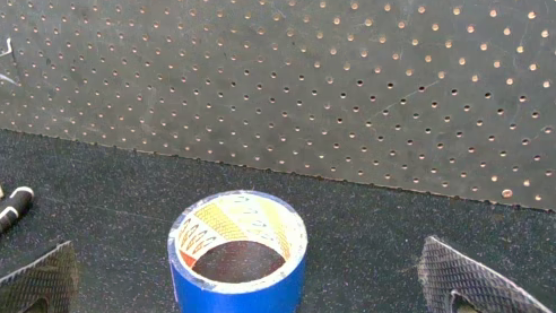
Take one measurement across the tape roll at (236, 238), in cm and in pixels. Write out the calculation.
Physical size ~ 8.3 cm
Edge pixels: (170, 261), (304, 261)
Size in pixels = 304 - 170 = 134 px
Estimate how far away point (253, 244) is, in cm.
30.2
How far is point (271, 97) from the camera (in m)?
0.353
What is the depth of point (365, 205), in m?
0.340
